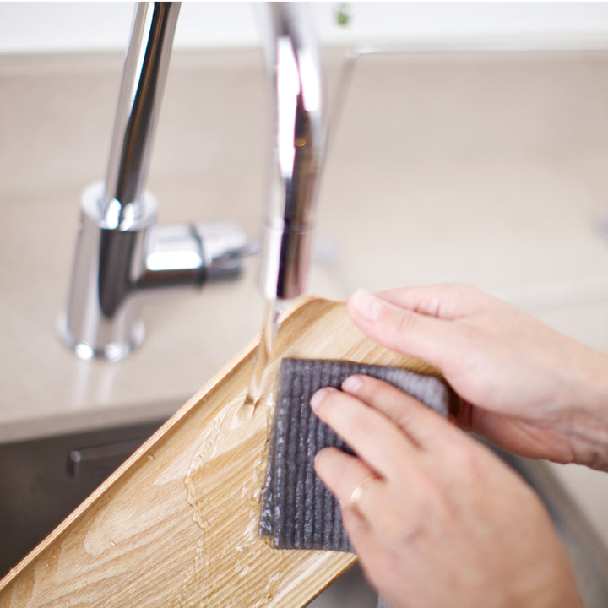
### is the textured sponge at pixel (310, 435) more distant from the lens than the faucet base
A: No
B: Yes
A

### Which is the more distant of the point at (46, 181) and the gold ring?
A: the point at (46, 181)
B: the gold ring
A

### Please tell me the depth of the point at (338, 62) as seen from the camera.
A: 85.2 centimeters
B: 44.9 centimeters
A

